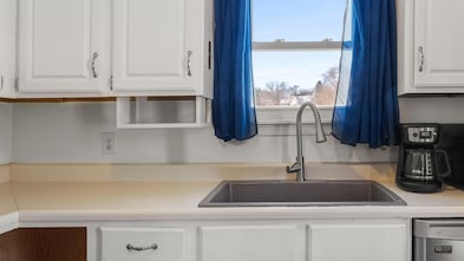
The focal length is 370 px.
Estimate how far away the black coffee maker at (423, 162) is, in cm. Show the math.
Endpoints: (423, 123), (423, 193)
True size: about 32.2 cm
Size in the image = 193 - 123 = 70 px
Depth = focal length * true size / size in the image = 370 * 32.2 / 70 = 170.2 cm
